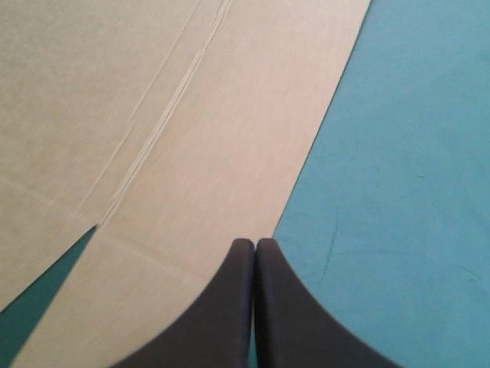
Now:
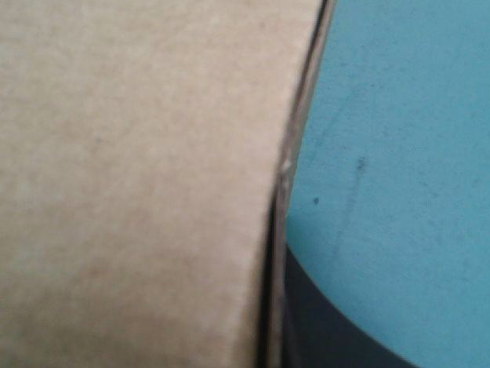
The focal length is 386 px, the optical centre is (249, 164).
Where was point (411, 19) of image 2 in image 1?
out of view
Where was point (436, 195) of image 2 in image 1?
out of view
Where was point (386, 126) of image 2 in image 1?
out of view
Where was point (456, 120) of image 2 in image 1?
out of view
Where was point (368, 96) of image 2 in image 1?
out of view
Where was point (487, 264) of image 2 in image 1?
out of view
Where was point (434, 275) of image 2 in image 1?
out of view
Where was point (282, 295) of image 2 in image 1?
on the gripper
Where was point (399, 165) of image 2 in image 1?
out of view
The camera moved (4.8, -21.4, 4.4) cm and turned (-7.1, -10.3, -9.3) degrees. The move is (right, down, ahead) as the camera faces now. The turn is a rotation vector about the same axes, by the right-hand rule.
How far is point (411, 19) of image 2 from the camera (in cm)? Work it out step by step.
Match in image 1: out of view, so can't triangulate
Depth ≈ 27.4 cm
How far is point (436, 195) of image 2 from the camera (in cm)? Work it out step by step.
Match in image 1: out of view, so can't triangulate
Depth ≈ 23.6 cm
